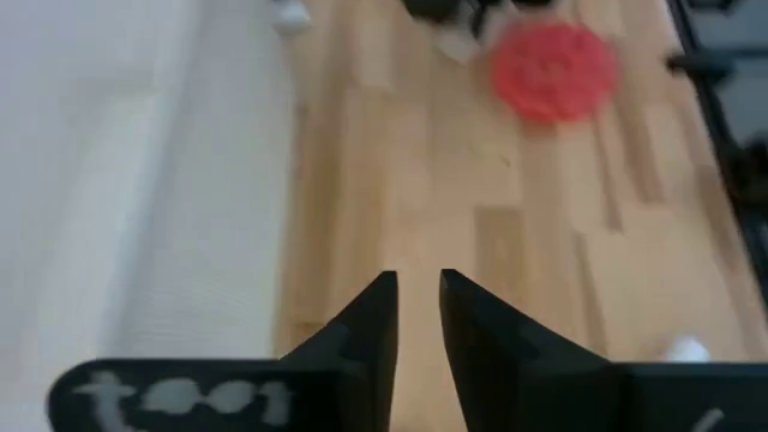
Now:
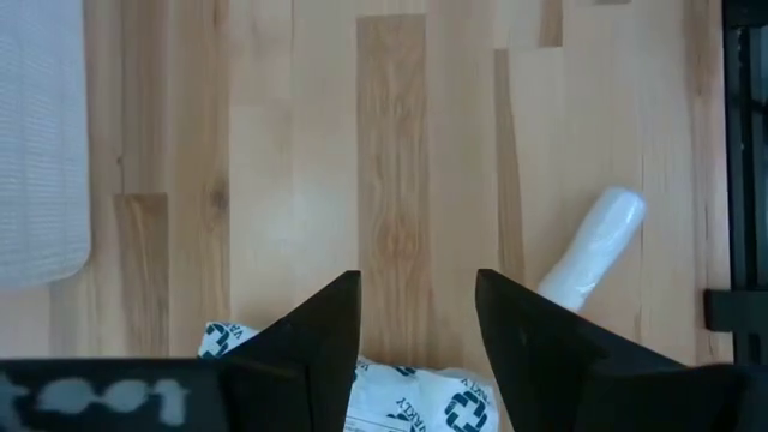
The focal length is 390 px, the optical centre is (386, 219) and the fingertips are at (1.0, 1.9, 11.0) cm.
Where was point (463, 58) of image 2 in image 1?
[553, 239]
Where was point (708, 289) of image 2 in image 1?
out of view
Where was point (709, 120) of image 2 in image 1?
[743, 289]
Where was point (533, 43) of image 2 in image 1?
[602, 231]
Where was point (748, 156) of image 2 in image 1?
out of view
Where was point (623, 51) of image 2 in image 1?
[669, 237]
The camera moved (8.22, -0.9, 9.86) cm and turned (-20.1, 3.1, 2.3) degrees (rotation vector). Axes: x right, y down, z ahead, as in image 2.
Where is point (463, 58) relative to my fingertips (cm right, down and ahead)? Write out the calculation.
Match in image 1: (553, 239)
Lens distortion: small
With the camera's turn undone = (553, 239) rotated by (20.1, -3.1, -2.3) degrees = (534, 93)
Parallax in x = 534 - 463 = 71 px
Pixels from centre = 534 - 386 = 148 px
Depth = (focal length * move right - pixels from centre * move ahead) / parallax = (390 * 8.22 - 148 * 9.86) / 71 = (3205.8 - 1459.28) / 71 = 1746.52 / 71 = 24.6 cm
Right of the camera ≈ 4.9 cm
Down from the camera ≈ -10.3 cm
From the fingertips = (right, down, depth) - fingertips = (4.9, -10.3, 24.6) - (1.0, 1.9, 11.0) = (3.9, -12.2, 13.6) cm
Between the fingers? no
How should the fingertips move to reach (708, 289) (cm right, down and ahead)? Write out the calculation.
Match in image 1: out of view, so can't triangulate
Depth by eye ≈ 24.0 cm
Right of the camera ≈ 20.1 cm
Down from the camera ≈ 4.4 cm
From the fingertips = (right, down, depth) - fingertips = (20.1, 4.4, 24.0) - (1.0, 1.9, 11.0) = (19.1, 2.5, 13.0) cm
Between the fingers? no
